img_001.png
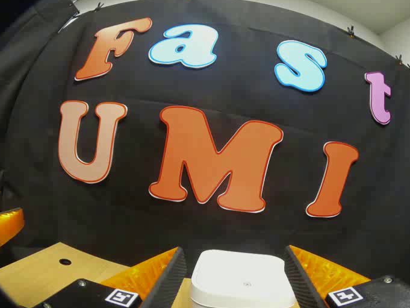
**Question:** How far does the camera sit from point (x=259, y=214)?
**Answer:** 20.5 inches

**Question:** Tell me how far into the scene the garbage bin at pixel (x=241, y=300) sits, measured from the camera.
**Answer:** 8.6 inches

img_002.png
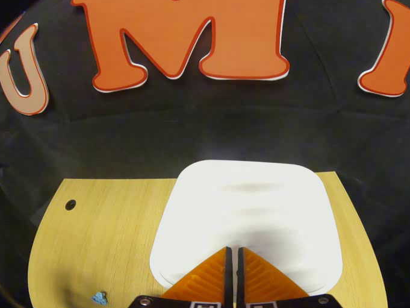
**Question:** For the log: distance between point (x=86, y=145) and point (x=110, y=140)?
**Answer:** 3.7 inches

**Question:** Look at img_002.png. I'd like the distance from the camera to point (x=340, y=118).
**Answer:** 13.3 inches

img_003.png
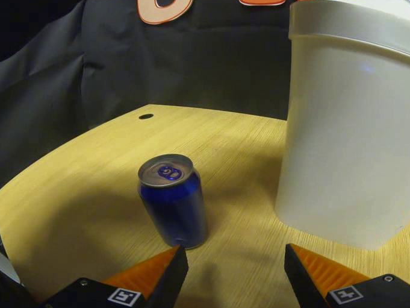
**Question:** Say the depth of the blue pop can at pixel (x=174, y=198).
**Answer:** 5.9 inches

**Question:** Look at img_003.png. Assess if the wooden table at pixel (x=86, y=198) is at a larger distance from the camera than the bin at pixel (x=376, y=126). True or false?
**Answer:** true

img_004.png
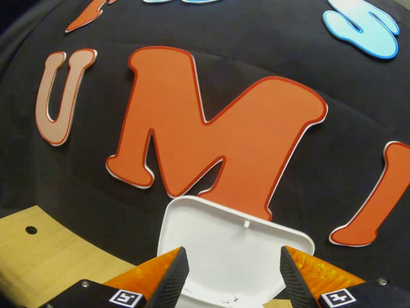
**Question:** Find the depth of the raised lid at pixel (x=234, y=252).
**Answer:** 7.5 inches

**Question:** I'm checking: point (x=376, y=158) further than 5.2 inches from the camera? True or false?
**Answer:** true

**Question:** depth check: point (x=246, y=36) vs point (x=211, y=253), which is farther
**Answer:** point (x=246, y=36)

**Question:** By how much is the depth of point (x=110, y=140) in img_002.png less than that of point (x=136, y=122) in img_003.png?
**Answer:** 5.7 inches

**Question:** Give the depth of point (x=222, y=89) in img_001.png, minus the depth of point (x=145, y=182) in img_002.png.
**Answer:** -3.4 inches

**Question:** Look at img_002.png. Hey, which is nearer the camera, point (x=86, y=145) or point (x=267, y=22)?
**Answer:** point (x=267, y=22)

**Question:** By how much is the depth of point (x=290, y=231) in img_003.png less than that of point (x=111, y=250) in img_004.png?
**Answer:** 9.9 inches

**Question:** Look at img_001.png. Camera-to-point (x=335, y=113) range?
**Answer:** 19.6 inches

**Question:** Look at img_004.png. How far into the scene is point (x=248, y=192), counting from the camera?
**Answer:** 11.9 inches

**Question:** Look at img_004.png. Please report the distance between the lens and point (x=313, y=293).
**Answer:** 2.4 inches

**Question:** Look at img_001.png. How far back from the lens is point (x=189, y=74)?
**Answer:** 19.9 inches

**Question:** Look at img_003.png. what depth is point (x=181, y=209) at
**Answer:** 6.2 inches

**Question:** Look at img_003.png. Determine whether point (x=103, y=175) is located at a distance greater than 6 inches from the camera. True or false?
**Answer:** true

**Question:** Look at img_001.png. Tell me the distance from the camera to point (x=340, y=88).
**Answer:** 19.4 inches

